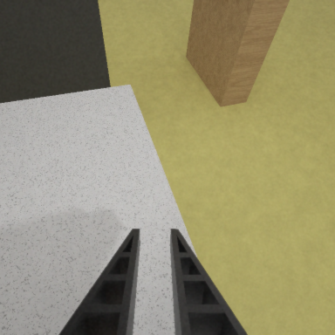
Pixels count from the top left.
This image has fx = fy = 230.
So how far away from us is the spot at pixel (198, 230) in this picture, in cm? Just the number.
89.5
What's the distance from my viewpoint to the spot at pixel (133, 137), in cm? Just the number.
21.5
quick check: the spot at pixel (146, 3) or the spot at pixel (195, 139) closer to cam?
spot at pixel (195, 139)
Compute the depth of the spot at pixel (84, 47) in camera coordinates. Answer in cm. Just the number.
55.1
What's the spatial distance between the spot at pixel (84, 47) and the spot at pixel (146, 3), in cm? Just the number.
201.1
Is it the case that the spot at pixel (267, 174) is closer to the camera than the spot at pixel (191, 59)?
yep
